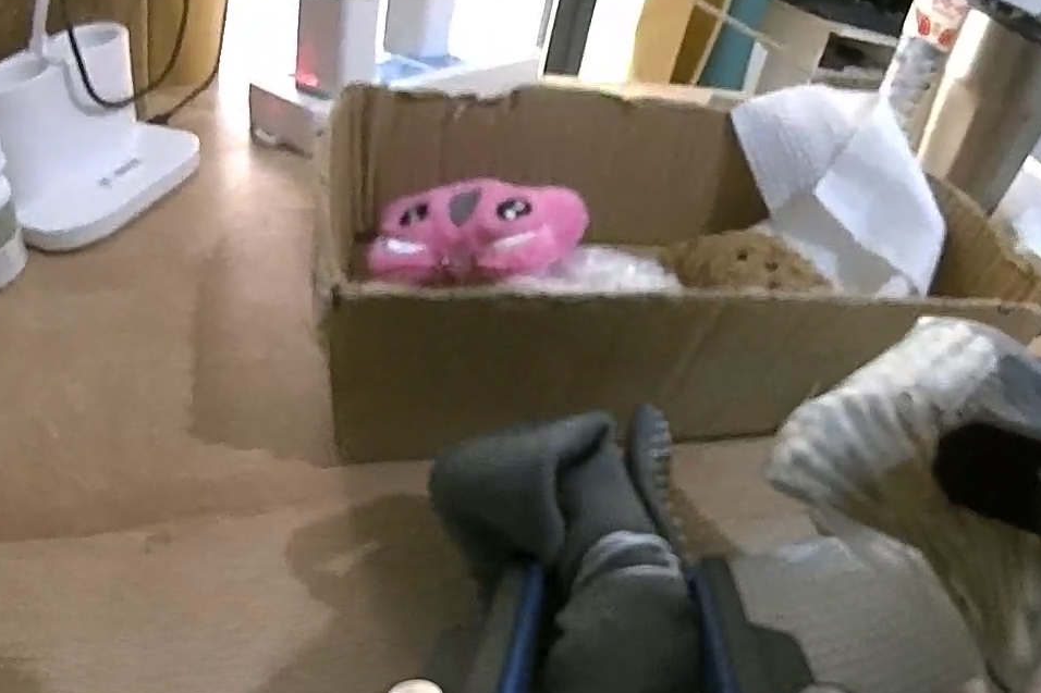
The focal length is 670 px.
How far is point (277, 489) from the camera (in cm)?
17.0
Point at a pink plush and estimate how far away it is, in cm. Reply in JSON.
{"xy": [475, 230], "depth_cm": 20.9}
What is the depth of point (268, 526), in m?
0.162
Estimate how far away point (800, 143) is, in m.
0.270
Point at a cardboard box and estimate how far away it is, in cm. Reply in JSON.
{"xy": [427, 368], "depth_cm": 15.4}
